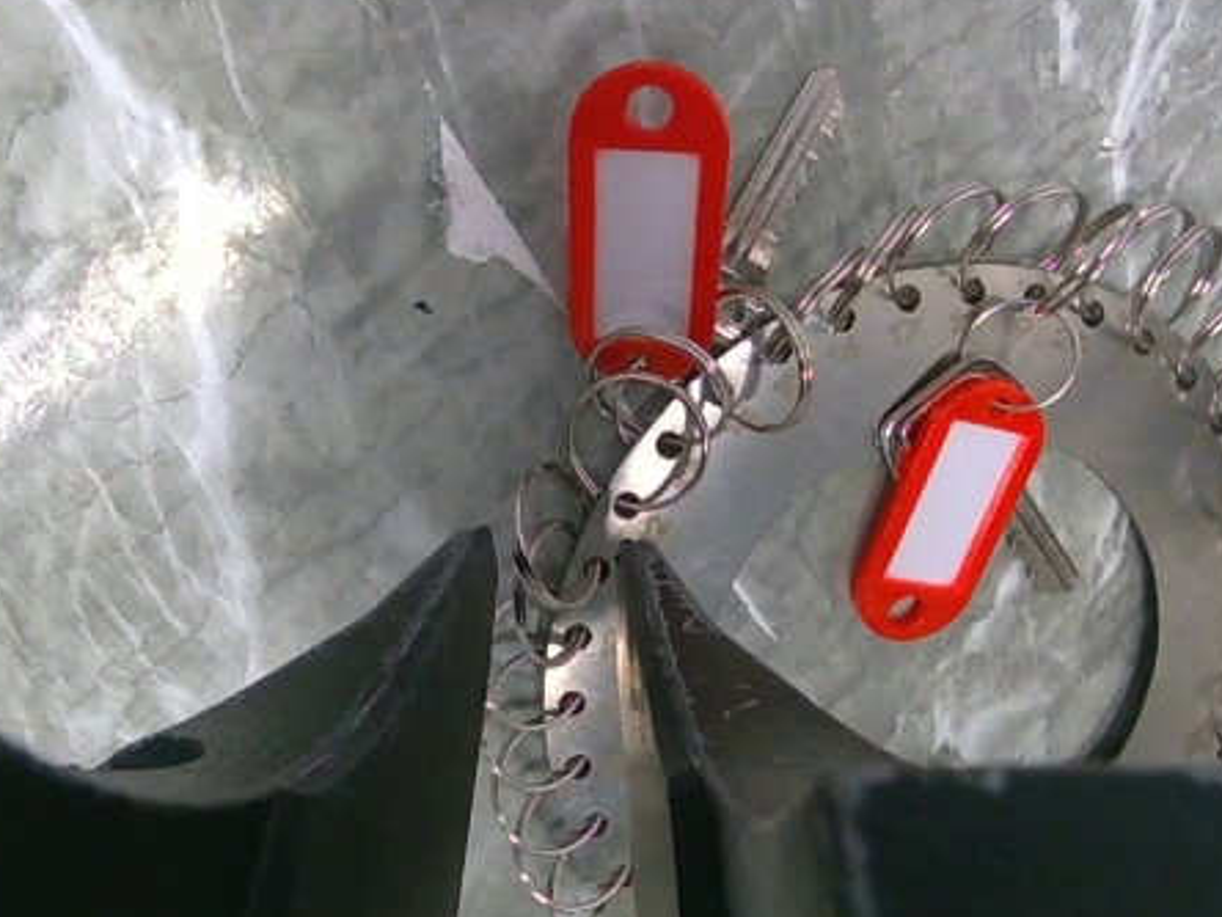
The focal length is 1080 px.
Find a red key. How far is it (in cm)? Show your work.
Pixel: (972, 452)
Edges: (885, 638), (1004, 377)
Size in pixels = √((1004 - 885)² + (638 - 377)²) = 287 px
Real size ≈ 4.8 cm
Depth = focal length × real size / size in pixels = 1080 × 4.8 / 287 = 18.1 cm
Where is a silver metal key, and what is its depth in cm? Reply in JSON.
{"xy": [1033, 541], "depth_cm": 19.1}
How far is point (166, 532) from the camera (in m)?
0.161
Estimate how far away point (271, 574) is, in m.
0.166
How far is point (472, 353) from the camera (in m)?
0.164
